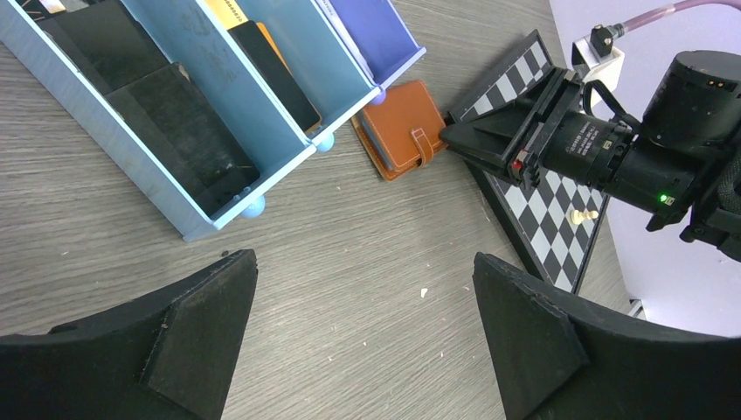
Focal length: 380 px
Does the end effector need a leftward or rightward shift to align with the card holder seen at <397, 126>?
Right
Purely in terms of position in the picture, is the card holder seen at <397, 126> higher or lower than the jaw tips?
Higher
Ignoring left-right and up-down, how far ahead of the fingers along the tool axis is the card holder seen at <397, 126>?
Around 0.21m
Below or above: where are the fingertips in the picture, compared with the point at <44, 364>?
Above
